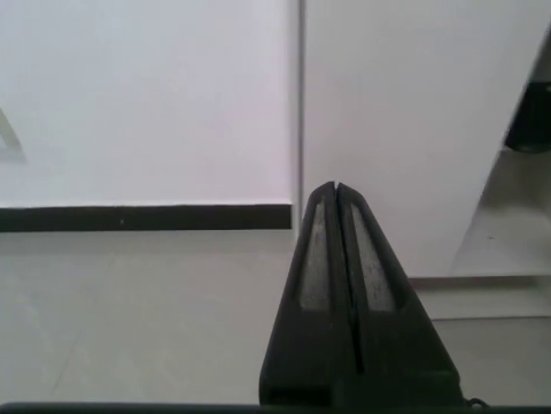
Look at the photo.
Between the surface at column 101, row 238 and the surface at column 518, row 242, the one that comes first in depth is the surface at column 518, row 242.
The depth at the surface at column 179, row 102 is 0.578 meters.
The estimated depth of the surface at column 382, row 165 from the camera is 0.383 meters.
